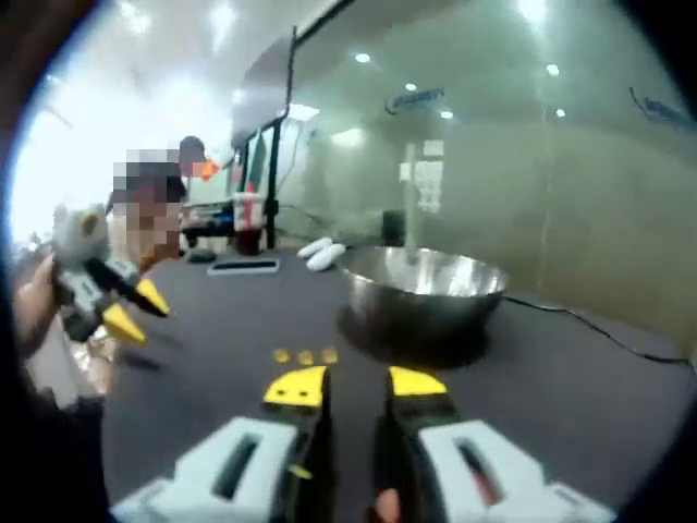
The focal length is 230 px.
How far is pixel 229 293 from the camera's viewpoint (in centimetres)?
34.8

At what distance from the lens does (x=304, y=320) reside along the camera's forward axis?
291 mm

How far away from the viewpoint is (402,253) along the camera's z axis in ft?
1.112

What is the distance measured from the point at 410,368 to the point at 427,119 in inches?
26.02

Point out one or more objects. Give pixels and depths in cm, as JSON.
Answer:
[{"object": "stainless steel bowl", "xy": [425, 294], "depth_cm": 16.7}]

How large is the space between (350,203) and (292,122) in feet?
2.496

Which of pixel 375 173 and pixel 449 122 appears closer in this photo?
pixel 449 122

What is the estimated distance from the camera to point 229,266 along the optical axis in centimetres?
48.2

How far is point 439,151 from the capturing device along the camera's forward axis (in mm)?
564

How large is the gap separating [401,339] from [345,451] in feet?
0.389

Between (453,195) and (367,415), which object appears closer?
(367,415)

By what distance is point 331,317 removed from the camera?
1.013 ft

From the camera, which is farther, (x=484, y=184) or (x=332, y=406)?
(x=484, y=184)

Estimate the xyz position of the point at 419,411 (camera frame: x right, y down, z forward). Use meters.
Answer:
(0.022, 0.052, 0.067)

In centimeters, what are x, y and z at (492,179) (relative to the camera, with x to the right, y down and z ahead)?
(32.8, -20.6, 46.1)

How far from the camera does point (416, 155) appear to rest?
62.4 centimetres

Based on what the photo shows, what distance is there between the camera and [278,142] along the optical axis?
808mm

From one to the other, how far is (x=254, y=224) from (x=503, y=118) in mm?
731
